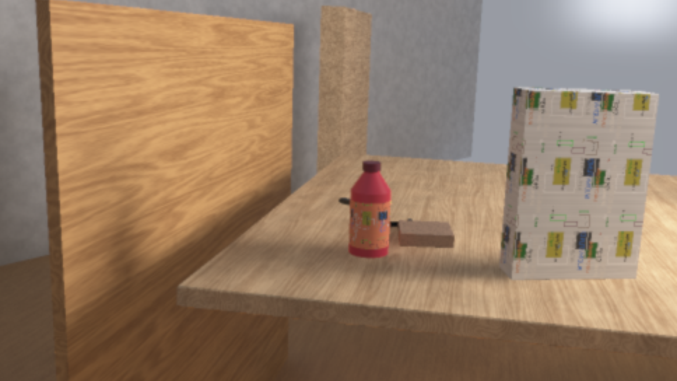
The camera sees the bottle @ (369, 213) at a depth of 1031 millimeters.
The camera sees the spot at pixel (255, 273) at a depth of 968 millimeters.
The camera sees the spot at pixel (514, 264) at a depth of 960 millimeters.
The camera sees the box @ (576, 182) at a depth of 940 millimeters.
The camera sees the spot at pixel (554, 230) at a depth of 953 millimeters.
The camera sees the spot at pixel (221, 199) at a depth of 1495 millimeters.
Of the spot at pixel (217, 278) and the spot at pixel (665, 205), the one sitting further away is the spot at pixel (665, 205).
